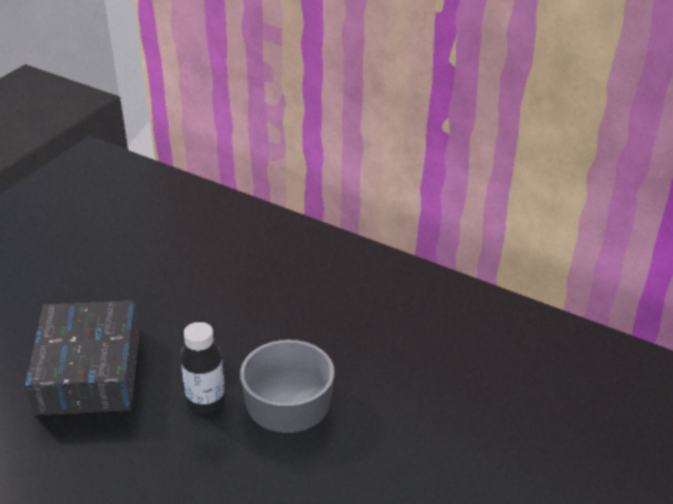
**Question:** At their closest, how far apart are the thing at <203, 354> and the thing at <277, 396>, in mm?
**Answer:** 20 mm

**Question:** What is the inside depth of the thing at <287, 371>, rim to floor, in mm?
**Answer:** 39 mm

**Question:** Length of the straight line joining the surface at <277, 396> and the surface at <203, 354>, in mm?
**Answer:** 108 mm

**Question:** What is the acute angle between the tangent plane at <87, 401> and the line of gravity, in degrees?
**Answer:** 0°

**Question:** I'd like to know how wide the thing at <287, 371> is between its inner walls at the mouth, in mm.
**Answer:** 95 mm

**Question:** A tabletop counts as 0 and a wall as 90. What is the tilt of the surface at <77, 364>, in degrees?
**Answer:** 0°

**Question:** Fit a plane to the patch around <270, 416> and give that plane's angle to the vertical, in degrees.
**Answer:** 6°

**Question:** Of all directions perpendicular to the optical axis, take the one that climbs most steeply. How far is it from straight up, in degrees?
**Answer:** 38°

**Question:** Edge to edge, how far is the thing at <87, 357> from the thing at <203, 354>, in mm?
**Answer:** 61 mm

